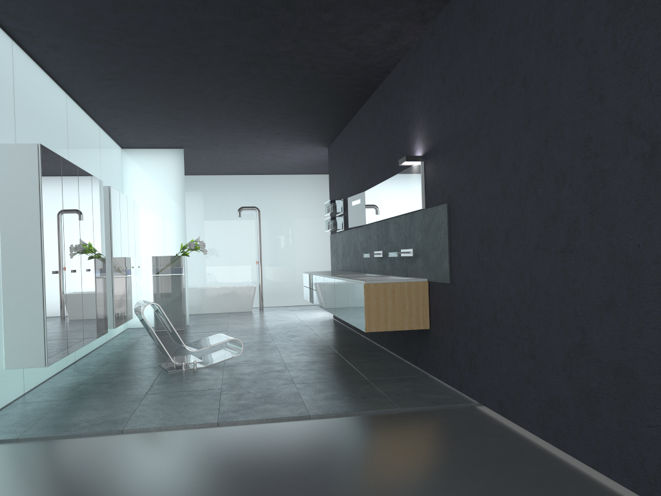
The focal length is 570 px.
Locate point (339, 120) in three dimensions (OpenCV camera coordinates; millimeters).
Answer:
(166, -2489, 10176)

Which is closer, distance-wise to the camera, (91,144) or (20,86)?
(20,86)

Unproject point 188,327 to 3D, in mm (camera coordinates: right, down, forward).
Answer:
(-2943, 1390, 11834)

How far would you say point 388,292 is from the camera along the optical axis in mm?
6285

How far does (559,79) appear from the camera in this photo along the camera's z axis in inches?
147

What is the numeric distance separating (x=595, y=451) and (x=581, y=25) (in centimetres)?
259

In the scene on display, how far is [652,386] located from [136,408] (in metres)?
4.29

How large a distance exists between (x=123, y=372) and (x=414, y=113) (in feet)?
15.6

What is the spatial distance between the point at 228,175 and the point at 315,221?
2806 mm

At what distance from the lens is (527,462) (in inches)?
147

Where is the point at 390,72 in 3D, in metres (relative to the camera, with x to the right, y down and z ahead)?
(0.79, -2.50, 7.61)

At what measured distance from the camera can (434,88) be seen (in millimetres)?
6017

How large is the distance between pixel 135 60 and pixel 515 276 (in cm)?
514

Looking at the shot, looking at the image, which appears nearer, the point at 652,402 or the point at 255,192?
the point at 652,402

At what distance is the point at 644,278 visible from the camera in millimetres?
3016

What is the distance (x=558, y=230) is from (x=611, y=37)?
1.21 metres

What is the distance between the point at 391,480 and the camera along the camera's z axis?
3.49 meters

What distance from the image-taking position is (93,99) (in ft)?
27.5

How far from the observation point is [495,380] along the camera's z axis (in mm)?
4802

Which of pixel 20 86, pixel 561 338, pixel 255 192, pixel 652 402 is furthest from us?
pixel 255 192

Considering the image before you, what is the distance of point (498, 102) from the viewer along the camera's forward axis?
459cm

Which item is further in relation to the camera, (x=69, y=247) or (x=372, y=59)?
(x=372, y=59)

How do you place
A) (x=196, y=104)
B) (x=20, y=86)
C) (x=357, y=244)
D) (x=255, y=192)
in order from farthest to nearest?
(x=255, y=192) > (x=357, y=244) > (x=196, y=104) > (x=20, y=86)
